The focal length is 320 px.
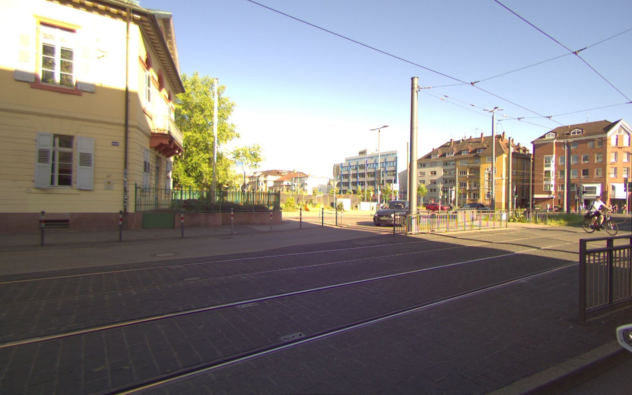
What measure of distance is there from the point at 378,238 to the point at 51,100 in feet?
43.6

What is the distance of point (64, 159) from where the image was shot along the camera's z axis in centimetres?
1583

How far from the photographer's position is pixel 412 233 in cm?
1271

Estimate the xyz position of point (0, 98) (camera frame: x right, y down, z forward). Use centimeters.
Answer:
(-1142, -350, 1163)

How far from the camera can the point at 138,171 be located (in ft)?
48.8

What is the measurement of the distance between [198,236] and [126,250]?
352 centimetres

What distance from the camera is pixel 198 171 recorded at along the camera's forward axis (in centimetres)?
5352

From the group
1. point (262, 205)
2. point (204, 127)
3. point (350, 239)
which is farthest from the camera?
point (204, 127)

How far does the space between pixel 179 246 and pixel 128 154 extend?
21.8 feet

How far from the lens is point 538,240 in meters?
11.2

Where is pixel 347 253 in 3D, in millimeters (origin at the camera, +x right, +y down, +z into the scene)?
(736, 1300, 8118)

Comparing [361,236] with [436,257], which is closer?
[436,257]

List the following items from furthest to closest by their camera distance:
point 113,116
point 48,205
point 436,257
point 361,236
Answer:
point 113,116, point 48,205, point 361,236, point 436,257

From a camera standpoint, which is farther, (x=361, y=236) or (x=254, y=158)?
(x=254, y=158)

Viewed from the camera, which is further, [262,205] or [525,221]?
[525,221]

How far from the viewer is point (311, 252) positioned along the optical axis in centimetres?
832

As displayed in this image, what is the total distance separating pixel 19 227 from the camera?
39.4 ft

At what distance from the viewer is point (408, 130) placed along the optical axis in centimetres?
1397

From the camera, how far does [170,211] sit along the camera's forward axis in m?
14.9

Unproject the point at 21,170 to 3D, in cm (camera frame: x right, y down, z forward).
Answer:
(-1100, -106, 1201)

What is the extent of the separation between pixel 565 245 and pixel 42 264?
46.3 ft

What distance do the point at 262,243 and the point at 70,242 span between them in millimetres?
5832

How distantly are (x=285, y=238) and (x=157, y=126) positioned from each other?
9.97 meters
